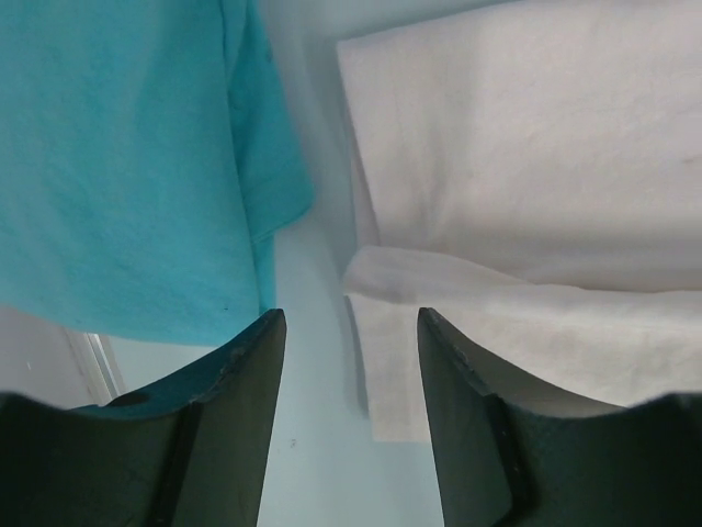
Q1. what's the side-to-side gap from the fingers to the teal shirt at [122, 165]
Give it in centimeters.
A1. left 9.5

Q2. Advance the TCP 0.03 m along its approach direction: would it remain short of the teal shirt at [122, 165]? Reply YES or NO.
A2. YES

